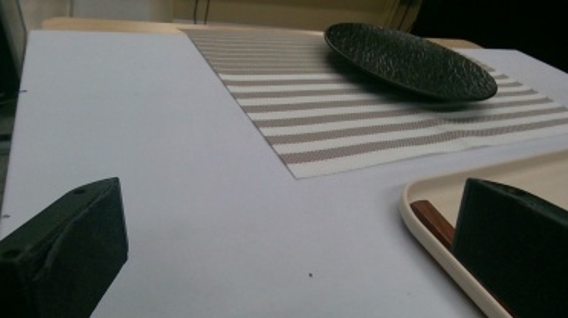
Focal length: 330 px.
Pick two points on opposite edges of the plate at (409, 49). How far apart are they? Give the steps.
Real size ~ 20.3 cm
Edges: (323, 34), (495, 91)
Size in pixels = sqrt((495 - 323)**2 + (91 - 34)**2) = 181 px
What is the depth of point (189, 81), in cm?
29.9
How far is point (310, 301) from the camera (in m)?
0.160
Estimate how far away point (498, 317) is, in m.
0.161
